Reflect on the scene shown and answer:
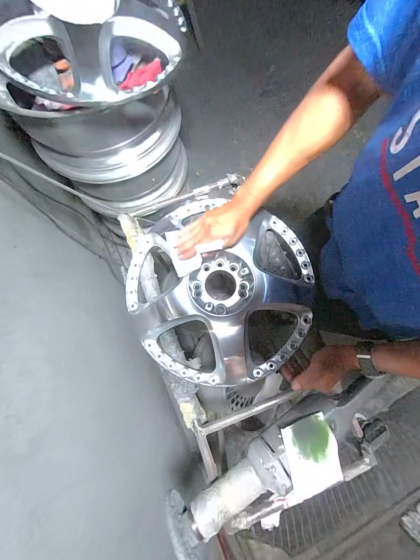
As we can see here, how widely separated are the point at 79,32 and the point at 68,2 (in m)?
0.20

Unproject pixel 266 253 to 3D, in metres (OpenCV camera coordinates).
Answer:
(0.142, -0.066, 0.554)

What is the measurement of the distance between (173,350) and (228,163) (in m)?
1.38

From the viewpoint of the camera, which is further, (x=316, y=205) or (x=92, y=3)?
(x=316, y=205)

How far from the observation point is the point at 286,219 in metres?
1.38

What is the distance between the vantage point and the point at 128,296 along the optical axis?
517 millimetres

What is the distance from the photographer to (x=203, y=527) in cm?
39.2

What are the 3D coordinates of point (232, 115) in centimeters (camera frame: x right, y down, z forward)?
(13.1, -97.7, 131.6)

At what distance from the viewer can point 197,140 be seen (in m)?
1.36

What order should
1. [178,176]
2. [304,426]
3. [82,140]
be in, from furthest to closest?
[178,176], [82,140], [304,426]

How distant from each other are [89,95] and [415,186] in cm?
56.7

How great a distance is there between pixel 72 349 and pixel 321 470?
2.375ft

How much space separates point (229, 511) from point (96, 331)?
2.080ft

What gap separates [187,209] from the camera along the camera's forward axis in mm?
563

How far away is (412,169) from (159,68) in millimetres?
587

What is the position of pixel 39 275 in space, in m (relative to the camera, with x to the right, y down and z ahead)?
(-0.469, -0.014, 0.606)

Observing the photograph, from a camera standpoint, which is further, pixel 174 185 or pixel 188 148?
pixel 188 148

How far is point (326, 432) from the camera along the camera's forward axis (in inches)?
16.38

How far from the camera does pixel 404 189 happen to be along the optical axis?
0.23 metres

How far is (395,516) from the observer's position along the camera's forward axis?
0.97 metres

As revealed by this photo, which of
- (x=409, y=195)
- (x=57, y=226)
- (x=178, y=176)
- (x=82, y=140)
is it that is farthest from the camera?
(x=178, y=176)

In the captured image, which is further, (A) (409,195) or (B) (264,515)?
(B) (264,515)

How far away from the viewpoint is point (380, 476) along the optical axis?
1.08 m
